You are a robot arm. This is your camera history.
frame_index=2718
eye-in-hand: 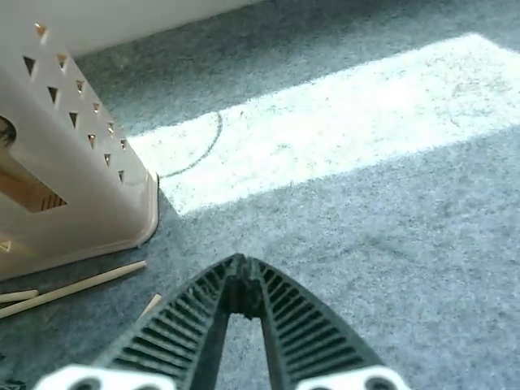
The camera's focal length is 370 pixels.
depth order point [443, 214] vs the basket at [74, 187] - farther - Point [443, 214]
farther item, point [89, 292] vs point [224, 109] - Point [224, 109]
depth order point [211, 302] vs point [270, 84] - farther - Point [270, 84]
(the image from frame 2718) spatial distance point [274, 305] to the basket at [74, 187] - 14.4cm
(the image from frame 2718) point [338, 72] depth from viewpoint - 31.6cm
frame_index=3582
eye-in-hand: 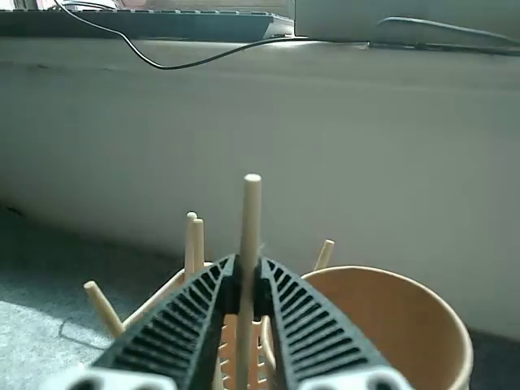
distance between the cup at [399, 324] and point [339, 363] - 10.4cm
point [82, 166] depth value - 50.4cm
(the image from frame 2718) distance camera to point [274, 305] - 10.3cm
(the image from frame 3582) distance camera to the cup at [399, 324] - 17.2cm
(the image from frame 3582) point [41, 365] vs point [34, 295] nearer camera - Point [41, 365]
